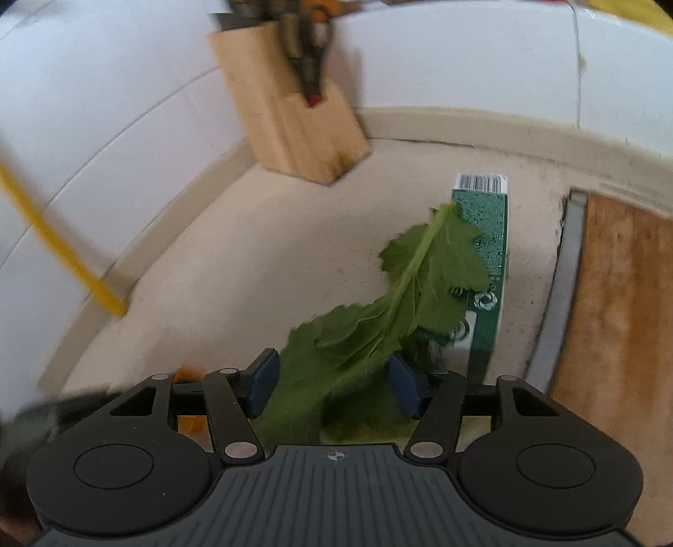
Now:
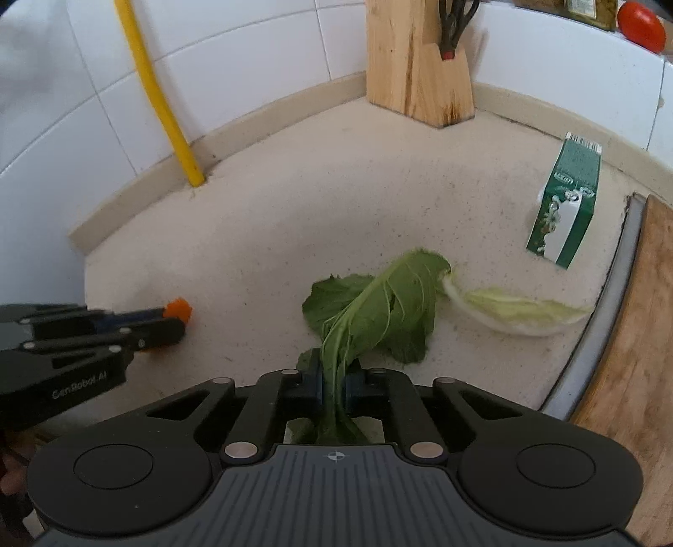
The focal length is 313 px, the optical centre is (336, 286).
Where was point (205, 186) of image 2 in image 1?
[129, 313]
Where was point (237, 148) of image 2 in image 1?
[149, 262]
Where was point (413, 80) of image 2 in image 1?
[289, 141]
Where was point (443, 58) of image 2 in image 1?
[310, 105]
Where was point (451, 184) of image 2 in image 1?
[339, 269]
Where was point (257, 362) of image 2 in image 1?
hidden
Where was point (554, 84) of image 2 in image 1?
[448, 84]
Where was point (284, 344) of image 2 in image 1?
hidden
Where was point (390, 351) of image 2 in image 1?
hidden
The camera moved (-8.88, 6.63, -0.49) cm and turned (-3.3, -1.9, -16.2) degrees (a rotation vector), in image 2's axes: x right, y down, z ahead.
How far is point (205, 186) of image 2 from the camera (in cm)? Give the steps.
In image 1: (129, 313)
Lens distortion: too large to triangulate
Estimated depth ≈ 34.2 cm
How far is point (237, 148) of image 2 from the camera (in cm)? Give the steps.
In image 1: (149, 262)
Lens distortion: too large to triangulate
Estimated depth ≈ 38.6 cm
